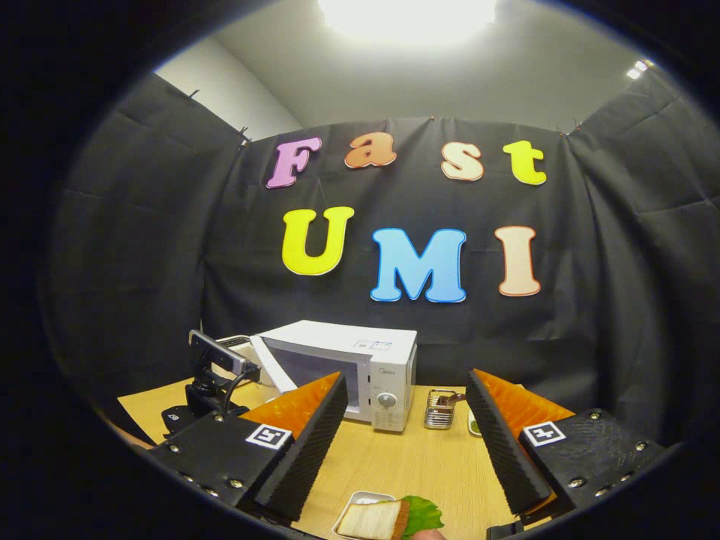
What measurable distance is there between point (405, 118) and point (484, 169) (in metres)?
0.50

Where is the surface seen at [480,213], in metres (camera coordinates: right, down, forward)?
(0.453, -0.253, 0.814)

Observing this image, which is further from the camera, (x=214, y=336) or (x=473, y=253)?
(x=214, y=336)

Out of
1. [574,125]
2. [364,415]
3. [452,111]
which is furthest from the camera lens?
[452,111]

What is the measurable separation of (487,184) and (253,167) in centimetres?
118.3

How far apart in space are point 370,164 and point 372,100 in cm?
174.9

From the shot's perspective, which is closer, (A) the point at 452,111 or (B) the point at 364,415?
(B) the point at 364,415

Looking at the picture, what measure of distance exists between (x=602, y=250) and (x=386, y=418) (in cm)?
98.4

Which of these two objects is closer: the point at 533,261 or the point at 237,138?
the point at 533,261

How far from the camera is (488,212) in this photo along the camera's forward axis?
0.81 m

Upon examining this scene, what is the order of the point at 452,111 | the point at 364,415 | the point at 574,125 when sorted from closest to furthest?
the point at 364,415 → the point at 574,125 → the point at 452,111

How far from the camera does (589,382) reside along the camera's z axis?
48.5cm

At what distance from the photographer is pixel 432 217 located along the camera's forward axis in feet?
2.83

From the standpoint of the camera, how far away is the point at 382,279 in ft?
2.88

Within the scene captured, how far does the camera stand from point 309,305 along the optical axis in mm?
940

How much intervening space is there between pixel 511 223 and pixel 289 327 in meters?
0.90

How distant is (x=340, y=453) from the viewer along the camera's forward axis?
0.37 m

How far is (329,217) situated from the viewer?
966 millimetres

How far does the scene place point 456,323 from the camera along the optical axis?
0.79 metres

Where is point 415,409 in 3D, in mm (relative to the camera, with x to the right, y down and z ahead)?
(135, 448, 558)

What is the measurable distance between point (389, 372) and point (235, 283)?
0.89 m

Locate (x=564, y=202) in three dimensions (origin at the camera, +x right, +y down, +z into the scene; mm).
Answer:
(832, -336, 697)

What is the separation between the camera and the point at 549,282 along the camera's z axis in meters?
0.69
